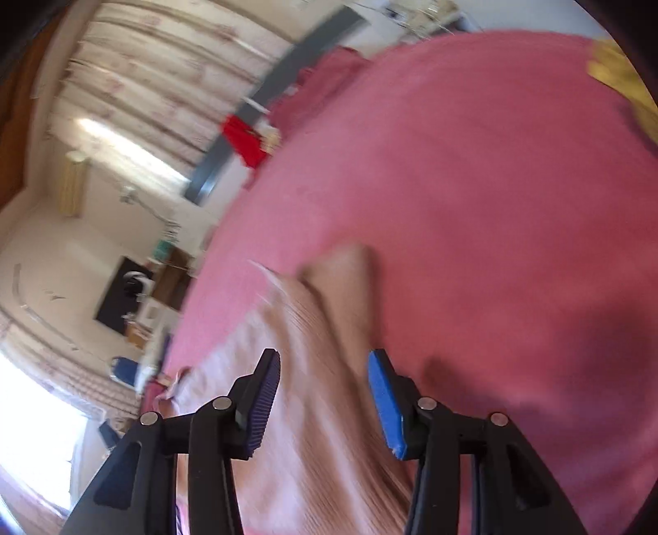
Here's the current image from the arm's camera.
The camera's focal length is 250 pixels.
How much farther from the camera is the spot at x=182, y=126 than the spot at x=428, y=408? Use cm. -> Roughly 124.4 cm.
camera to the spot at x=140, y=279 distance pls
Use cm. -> Roughly 184.1 cm.
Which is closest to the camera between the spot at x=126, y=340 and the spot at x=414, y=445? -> The spot at x=414, y=445.
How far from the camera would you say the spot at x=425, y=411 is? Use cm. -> Roughly 6.9 cm.
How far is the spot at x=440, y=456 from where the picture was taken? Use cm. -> Roughly 5.1 cm.
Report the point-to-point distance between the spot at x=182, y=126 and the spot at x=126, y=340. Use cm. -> Roughly 189.5 cm.
